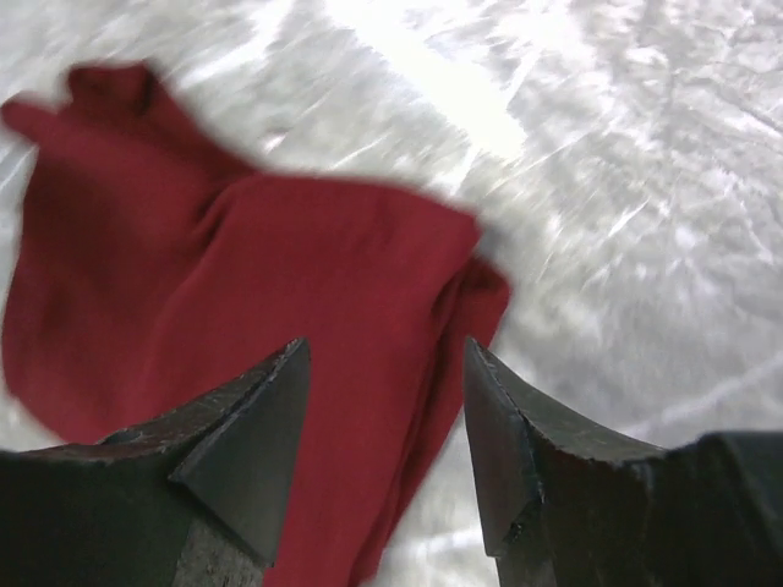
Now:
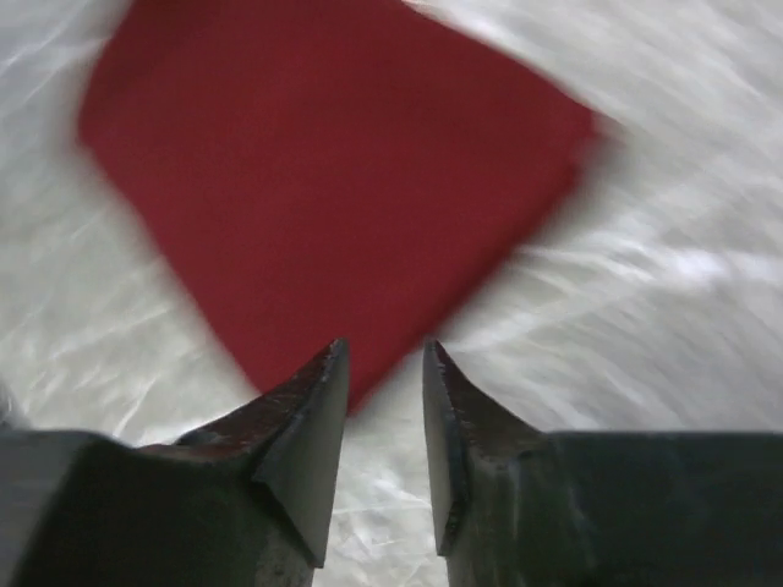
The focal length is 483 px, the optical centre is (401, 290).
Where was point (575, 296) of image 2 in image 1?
hidden
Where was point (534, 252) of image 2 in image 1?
hidden
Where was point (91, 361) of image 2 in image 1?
hidden
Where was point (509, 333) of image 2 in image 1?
hidden
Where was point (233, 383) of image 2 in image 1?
hidden
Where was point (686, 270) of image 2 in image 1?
hidden
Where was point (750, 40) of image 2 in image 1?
[715, 253]
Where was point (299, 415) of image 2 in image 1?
on the gripper
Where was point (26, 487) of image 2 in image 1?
on the gripper
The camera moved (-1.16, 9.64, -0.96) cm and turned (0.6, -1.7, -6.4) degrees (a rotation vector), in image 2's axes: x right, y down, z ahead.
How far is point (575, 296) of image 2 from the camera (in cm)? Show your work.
In image 1: hidden, so can't triangulate
Estimated depth: about 21.7 cm
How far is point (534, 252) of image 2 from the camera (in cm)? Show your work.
In image 1: hidden, so can't triangulate
Estimated depth: about 22.1 cm
